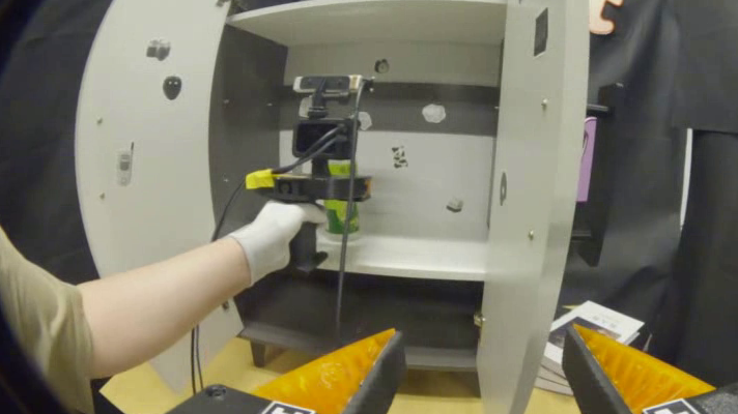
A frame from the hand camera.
At what distance from the camera does pixel column 372, row 144 appear? Report lengths in centimetres. Round it. Digits only.
75
How far is pixel column 236, row 258 located from pixel column 573, row 110? Report lengths in centimetres. Round it. Digits only.
32
Pixel column 236, row 258 vs pixel column 655, row 241, which is nearer the lens?
pixel column 236, row 258
how far away is pixel column 536, row 334 from the camera in this shot
Report lengths in centimetres. Round it. Digits only.
20
How far away from the viewer does pixel column 683, row 134 sit? Report lengths in centimetres. Round it. Digits only.
73
Give the depth of pixel column 663, row 173 relative to the camera. Report lengths in centimetres. Round it. Digits only.
79
